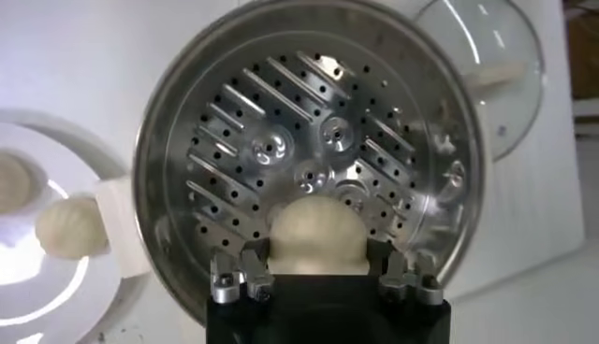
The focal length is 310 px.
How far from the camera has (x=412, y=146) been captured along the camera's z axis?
1.028 feet

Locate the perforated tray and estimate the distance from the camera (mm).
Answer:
(282, 121), 290 mm

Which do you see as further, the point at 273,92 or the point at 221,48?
the point at 273,92

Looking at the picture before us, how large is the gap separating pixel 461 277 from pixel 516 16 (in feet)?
1.514

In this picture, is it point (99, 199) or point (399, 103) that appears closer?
point (99, 199)

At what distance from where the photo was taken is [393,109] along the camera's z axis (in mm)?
309

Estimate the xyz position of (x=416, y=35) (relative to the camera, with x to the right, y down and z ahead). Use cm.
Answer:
(9.4, -11.4, 25.2)

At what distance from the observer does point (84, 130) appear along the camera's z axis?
1.301ft

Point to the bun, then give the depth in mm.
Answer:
[315,233], 229 mm

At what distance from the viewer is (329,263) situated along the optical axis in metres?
0.222

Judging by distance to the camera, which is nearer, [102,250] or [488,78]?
[102,250]

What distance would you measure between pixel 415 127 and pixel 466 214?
0.318 ft

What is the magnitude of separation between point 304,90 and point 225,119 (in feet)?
0.262

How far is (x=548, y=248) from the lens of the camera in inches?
22.92

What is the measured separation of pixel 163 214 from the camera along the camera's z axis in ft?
0.815

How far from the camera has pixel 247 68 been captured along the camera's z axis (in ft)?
0.918

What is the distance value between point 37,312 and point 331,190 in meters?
0.419

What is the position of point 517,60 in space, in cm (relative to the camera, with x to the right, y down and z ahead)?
(37.0, -19.5, 52.5)

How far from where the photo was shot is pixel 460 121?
280 millimetres
